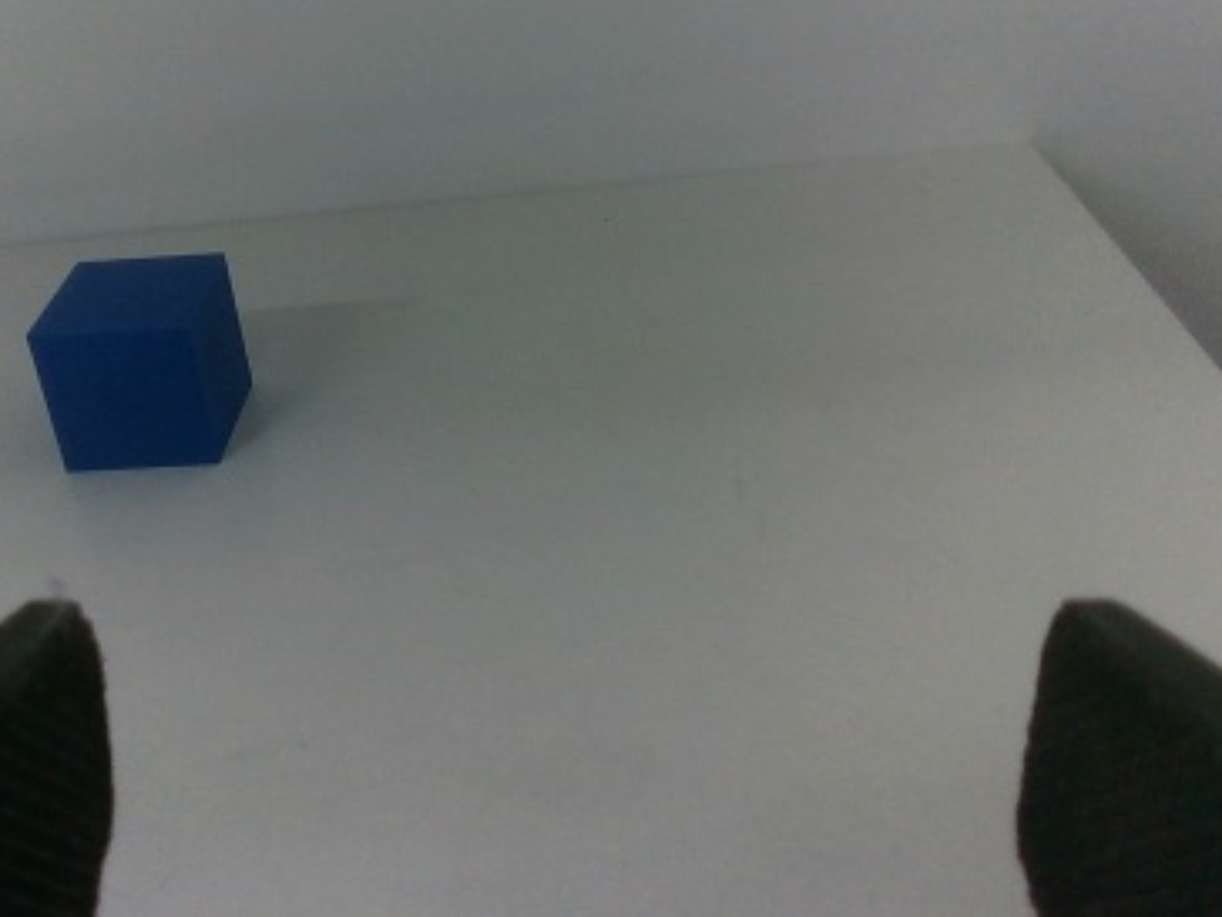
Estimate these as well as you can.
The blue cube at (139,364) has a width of 70 mm.
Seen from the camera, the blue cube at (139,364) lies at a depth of 467 mm.
